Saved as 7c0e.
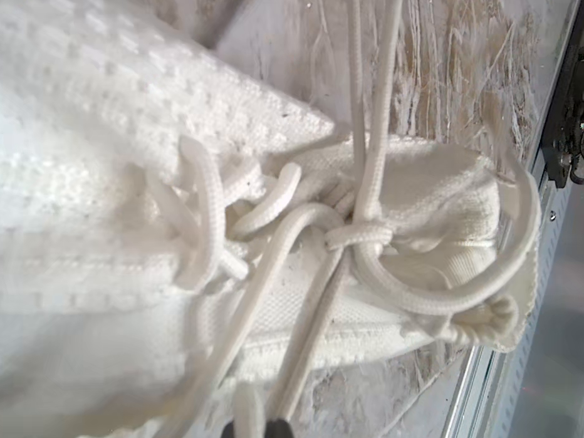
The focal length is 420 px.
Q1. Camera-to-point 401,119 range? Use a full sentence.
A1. Along the camera's viewing axis, point 401,119 is 20.9 cm out.

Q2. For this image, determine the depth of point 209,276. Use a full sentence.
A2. Looking through the camera, point 209,276 is about 9.1 cm away.

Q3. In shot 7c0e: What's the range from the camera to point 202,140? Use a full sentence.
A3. Point 202,140 appears at a camera distance of 9.1 cm.

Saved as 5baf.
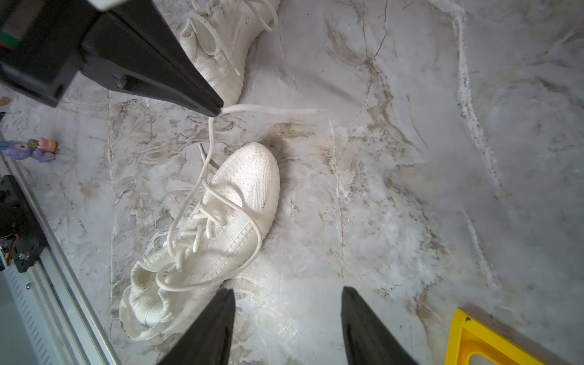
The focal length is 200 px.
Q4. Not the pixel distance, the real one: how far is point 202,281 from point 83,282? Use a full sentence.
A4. As the crow flies, point 202,281 to point 83,282 is 27.0 cm.

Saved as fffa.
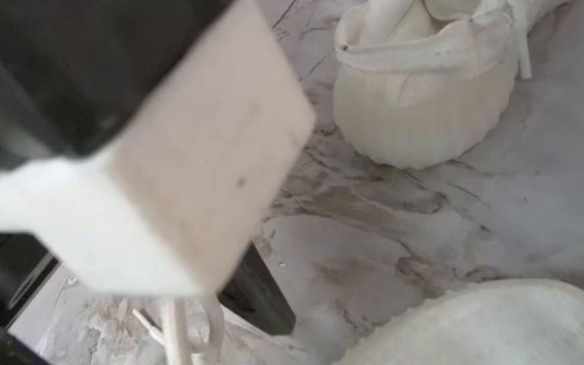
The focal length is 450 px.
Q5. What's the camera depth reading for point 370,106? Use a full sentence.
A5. The camera sees point 370,106 at a depth of 22.6 cm.

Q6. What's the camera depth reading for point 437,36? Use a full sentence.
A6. The distance from the camera to point 437,36 is 20.1 cm.

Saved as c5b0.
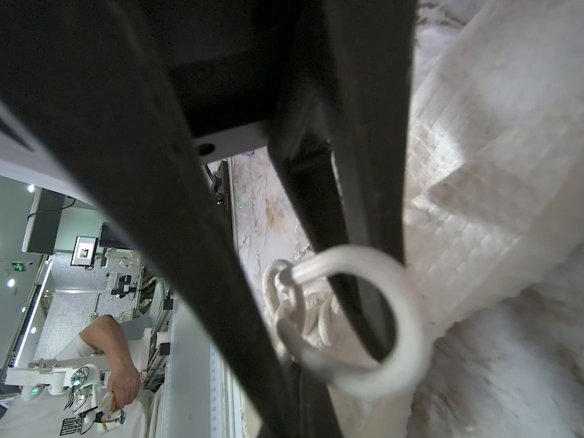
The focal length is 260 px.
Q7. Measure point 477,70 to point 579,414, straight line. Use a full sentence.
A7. As the crow flies, point 477,70 to point 579,414 is 11.7 cm.

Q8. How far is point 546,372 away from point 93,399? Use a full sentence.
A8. As the crow flies, point 546,372 to point 93,399 is 112.2 cm.

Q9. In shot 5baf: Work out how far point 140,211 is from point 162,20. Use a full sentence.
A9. Between point 140,211 and point 162,20, the distance is 28.1 cm.

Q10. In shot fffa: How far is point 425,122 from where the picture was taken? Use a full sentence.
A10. In camera coordinates, point 425,122 has a depth of 22.0 cm.

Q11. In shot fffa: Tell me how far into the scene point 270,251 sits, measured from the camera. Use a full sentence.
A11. Point 270,251 sits 25.1 cm from the camera.

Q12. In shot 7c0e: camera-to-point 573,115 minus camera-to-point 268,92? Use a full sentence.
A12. Along the optical axis, point 573,115 is offset behind point 268,92 by 31.6 cm.

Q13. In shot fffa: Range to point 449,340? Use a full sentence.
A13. The estimated depth of point 449,340 from the camera is 17.2 cm.

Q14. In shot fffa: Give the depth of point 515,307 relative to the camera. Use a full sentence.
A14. The z-distance from the camera to point 515,307 is 17.4 cm.

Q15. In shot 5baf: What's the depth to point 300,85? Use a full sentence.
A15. Point 300,85 sits 26.5 cm from the camera.

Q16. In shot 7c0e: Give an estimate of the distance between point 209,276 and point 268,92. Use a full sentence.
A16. Taking depth into account, point 209,276 and point 268,92 are 4.4 cm apart.

